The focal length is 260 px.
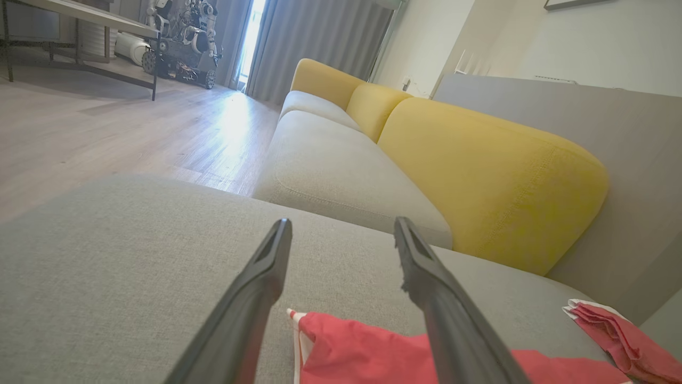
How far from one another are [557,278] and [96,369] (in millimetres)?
1046

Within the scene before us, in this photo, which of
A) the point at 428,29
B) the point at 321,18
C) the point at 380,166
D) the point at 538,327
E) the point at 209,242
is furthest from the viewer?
the point at 321,18

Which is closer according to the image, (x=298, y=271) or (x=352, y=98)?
(x=298, y=271)

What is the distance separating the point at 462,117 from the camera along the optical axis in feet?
3.23

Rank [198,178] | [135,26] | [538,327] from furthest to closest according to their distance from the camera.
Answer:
[135,26] → [198,178] → [538,327]

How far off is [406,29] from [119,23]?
244.1 centimetres

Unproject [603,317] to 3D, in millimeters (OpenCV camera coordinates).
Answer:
(431, 187, 404)

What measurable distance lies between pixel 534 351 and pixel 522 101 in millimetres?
1149

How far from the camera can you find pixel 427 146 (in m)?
1.11

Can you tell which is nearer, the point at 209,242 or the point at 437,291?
the point at 437,291

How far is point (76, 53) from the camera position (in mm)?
1861

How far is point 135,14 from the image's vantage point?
2638mm

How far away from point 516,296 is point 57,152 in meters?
1.51

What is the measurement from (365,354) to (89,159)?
1296 millimetres

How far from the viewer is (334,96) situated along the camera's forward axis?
271.2 cm

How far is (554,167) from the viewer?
0.63m

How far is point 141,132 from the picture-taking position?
133.2 centimetres

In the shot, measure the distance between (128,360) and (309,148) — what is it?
741 mm

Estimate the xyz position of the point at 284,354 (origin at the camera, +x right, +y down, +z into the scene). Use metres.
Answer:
(-0.047, 0.126, 0.215)

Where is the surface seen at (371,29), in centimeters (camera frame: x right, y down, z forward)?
(39.4, -223.5, 329.0)

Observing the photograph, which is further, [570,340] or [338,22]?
[338,22]

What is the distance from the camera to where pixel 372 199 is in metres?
0.69

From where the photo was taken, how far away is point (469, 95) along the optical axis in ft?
4.80
